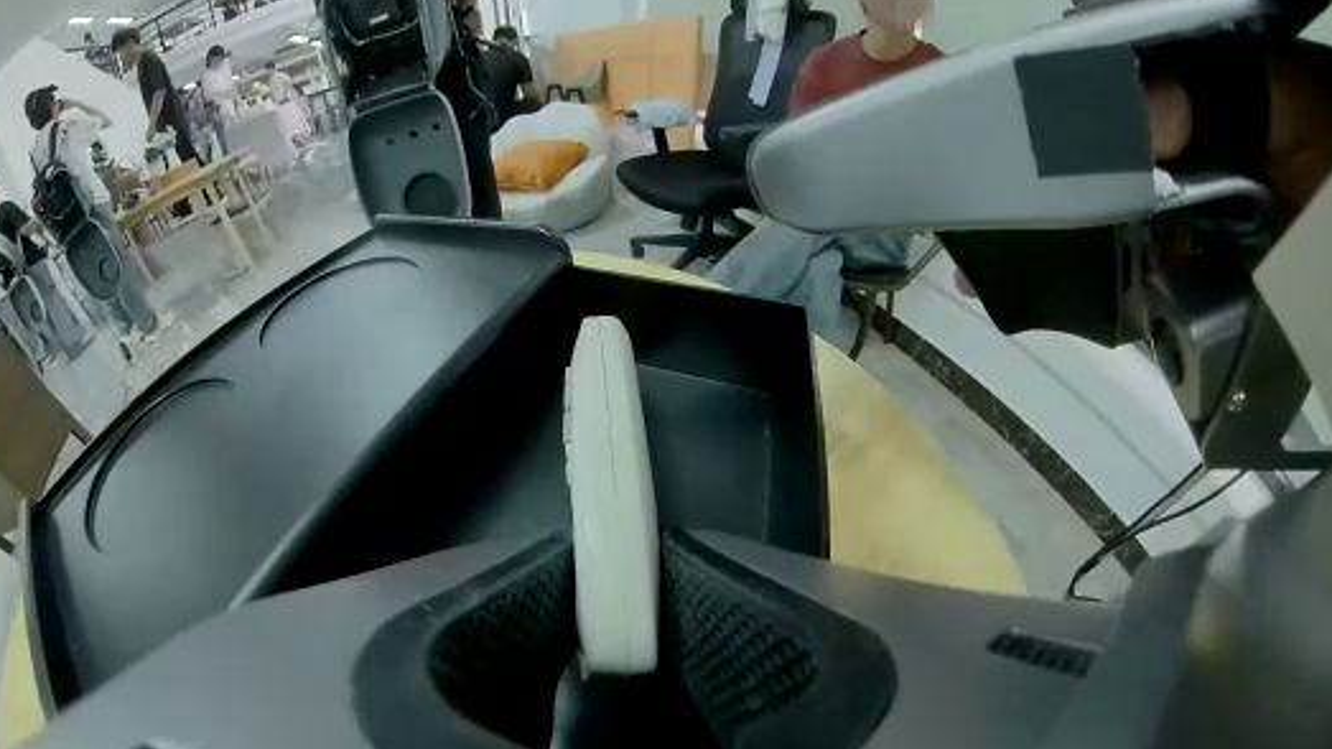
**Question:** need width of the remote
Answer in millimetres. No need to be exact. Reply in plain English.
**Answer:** Just about 20 mm.

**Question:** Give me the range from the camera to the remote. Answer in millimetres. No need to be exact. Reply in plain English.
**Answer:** Close to 96 mm.

